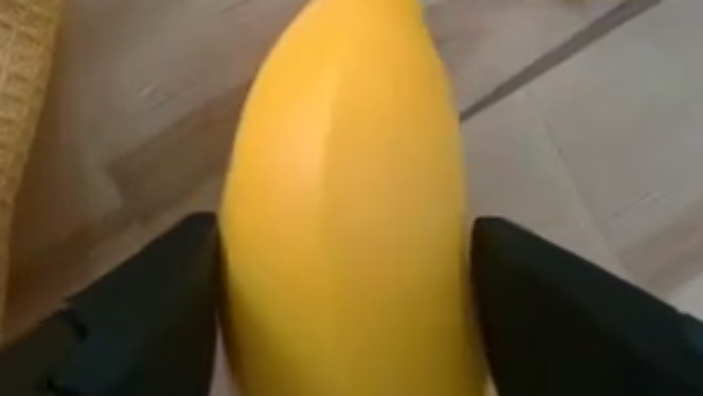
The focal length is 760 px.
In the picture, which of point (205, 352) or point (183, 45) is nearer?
point (205, 352)

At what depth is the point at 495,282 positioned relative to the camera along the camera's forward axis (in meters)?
0.10

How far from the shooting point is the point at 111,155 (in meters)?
0.13

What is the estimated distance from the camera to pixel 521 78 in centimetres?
14.4

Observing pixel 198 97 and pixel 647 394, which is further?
pixel 198 97

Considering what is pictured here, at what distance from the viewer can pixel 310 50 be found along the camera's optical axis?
0.10 meters

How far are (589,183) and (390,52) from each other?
0.203 ft

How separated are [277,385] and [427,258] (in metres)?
0.02

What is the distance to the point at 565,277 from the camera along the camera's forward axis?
0.09 meters

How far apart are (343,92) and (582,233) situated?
7.0 cm

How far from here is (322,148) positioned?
0.09 metres

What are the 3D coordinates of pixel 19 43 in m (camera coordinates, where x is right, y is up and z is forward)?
(-0.052, 0.024, 0.114)

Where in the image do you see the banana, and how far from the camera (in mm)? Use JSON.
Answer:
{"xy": [355, 249], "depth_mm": 93}

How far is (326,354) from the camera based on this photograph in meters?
0.09

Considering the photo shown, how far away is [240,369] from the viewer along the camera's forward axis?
101 mm

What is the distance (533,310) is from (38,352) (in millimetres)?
53

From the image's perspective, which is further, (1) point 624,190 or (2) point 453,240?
(1) point 624,190

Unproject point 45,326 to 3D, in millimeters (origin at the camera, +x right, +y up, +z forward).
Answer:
(-29, -12, 71)
